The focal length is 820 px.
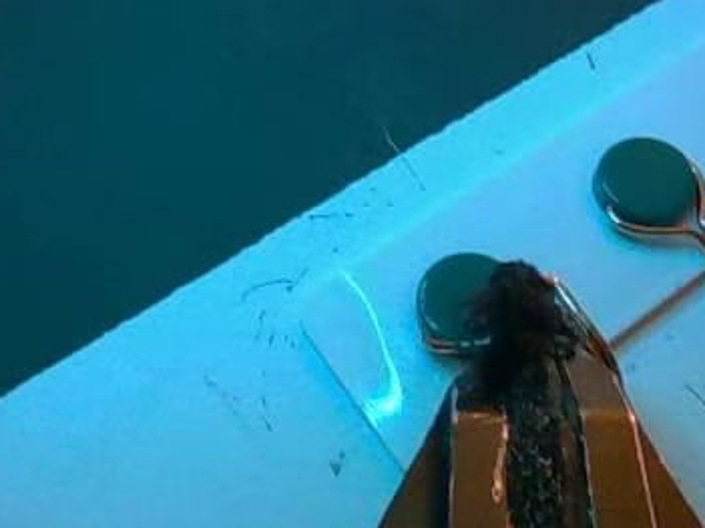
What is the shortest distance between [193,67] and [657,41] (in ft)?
0.328

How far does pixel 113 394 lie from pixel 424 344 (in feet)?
0.175

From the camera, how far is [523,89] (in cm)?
16.8

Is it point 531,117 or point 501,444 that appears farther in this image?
point 531,117

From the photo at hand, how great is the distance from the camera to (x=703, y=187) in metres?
0.148

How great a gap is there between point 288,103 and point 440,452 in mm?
103

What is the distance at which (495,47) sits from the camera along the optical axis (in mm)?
173

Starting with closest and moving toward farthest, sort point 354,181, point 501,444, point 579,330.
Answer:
point 501,444, point 579,330, point 354,181

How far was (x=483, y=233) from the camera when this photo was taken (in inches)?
5.96

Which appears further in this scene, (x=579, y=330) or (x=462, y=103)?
(x=462, y=103)

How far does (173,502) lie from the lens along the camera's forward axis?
0.134m

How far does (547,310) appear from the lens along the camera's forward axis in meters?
0.101

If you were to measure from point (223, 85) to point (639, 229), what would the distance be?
0.089 metres

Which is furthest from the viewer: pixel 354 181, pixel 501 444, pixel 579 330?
pixel 354 181

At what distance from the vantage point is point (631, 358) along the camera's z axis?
140mm

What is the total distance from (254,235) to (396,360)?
0.120ft

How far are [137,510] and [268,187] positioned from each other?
0.205ft

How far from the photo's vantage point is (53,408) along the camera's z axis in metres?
0.142

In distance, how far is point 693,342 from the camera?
0.141 m

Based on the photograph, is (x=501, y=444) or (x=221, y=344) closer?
(x=501, y=444)

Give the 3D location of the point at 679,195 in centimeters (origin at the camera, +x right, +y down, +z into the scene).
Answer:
(6.0, -1.2, 14.6)

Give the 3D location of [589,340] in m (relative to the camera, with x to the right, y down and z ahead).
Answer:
(0.035, 0.011, 0.118)

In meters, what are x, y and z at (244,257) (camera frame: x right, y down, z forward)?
(-0.020, -0.001, 0.153)
